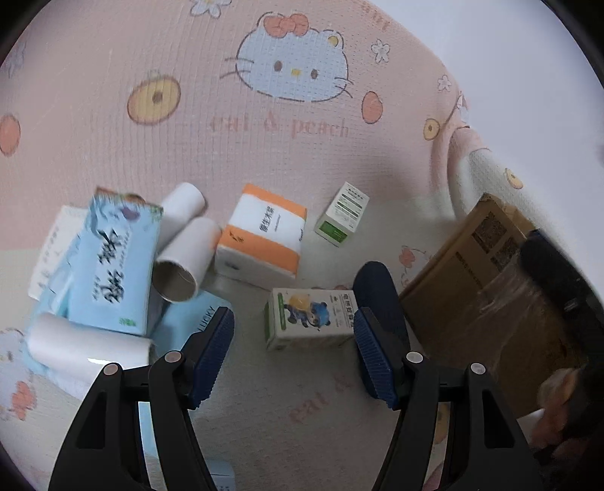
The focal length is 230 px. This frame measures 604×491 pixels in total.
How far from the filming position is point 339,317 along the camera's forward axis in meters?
0.210

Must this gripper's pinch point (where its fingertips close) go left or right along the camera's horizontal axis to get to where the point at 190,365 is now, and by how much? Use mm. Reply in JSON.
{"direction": "left", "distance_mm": 38}

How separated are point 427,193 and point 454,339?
0.385 m

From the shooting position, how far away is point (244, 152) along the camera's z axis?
0.284m

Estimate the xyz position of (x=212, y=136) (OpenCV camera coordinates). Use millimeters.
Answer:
(-106, -144, 251)

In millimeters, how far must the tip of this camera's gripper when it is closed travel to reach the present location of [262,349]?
105

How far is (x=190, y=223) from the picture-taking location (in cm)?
22.3

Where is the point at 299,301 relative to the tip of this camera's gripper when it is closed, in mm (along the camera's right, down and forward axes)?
(2, 11, 77)

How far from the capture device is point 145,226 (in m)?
0.142

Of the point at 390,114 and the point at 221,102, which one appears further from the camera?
the point at 390,114

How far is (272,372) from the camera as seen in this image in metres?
0.198

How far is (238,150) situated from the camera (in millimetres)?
278

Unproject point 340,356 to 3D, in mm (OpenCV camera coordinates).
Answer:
(47, 114, 232)

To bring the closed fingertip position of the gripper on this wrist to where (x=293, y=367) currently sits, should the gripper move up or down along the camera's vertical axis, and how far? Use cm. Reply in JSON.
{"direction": "down", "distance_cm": 7.9}

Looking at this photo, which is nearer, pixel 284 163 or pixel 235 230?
pixel 235 230

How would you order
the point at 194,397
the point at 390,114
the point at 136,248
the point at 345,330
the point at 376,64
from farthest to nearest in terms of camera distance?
the point at 390,114, the point at 376,64, the point at 345,330, the point at 136,248, the point at 194,397

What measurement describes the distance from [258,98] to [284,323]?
0.898ft

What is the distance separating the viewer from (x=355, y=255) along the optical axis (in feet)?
1.105

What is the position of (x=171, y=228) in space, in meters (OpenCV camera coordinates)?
(-0.127, -0.023, 0.211)

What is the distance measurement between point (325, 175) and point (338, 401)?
317mm

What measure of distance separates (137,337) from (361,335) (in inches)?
5.47

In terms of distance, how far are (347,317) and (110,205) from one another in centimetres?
22.4

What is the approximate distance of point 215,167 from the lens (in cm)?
27.2

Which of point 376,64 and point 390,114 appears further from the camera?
point 390,114

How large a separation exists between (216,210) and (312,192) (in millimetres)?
150

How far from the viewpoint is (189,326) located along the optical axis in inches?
6.70

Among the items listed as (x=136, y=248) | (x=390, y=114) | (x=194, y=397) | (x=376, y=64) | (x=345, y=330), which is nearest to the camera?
(x=194, y=397)
